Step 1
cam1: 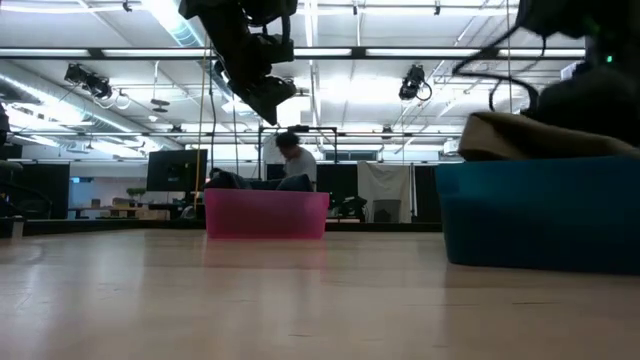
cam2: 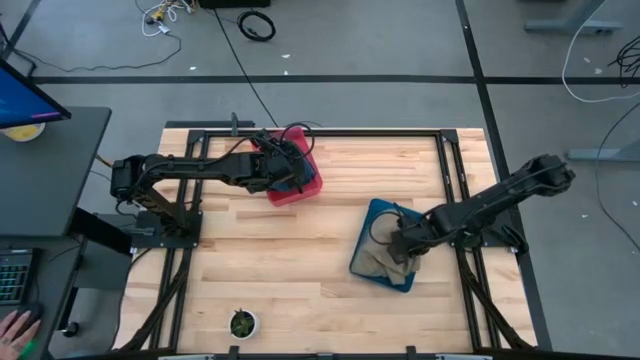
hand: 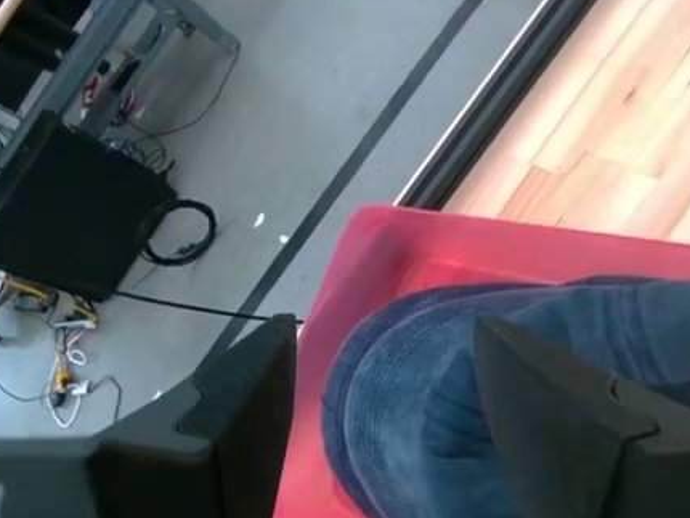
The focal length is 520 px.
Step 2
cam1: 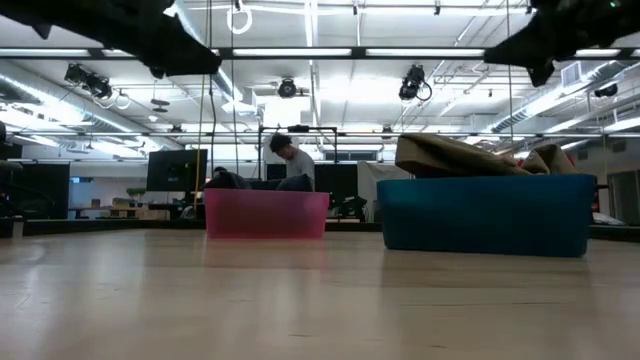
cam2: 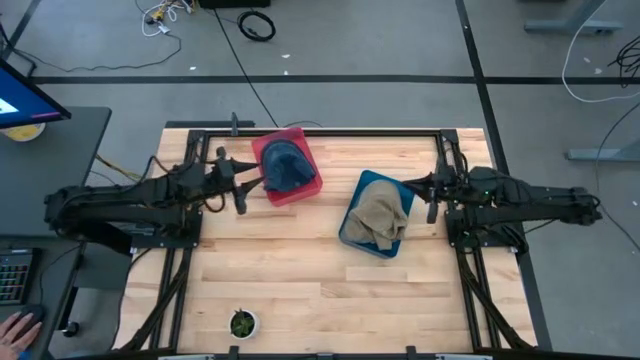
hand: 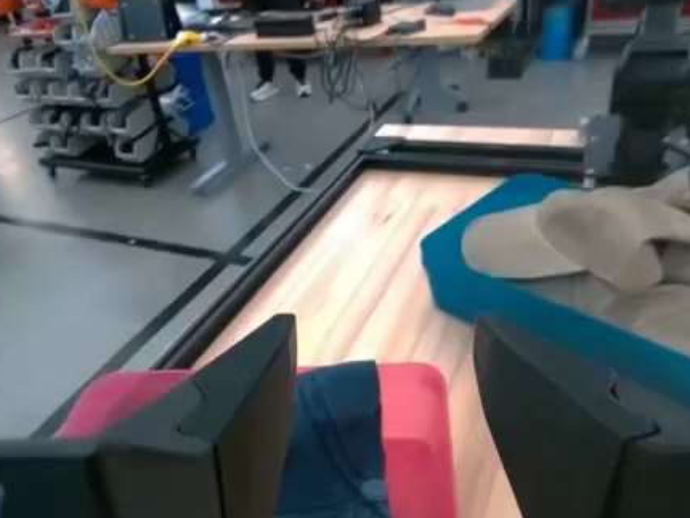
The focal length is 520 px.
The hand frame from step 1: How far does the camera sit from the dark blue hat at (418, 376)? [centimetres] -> about 23.3 cm
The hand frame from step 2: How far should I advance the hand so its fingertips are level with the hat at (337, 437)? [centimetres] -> about 15.7 cm
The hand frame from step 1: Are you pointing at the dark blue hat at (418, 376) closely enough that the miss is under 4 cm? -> no
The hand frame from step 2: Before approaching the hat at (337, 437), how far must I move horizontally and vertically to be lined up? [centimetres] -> left: 1.3 cm, down: 15.5 cm
